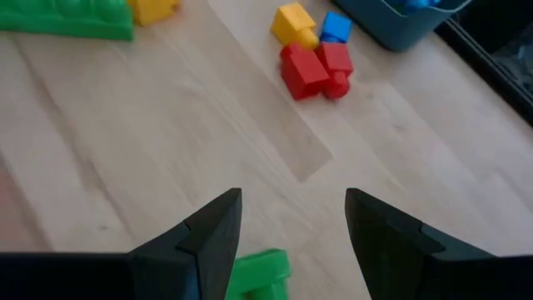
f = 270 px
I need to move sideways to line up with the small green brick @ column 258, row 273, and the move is 0.017 m left.
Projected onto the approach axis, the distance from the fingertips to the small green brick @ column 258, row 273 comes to 0.048 m.
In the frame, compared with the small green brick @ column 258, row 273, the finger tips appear higher.
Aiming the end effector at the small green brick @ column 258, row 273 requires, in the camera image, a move down.
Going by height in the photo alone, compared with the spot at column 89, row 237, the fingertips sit higher.
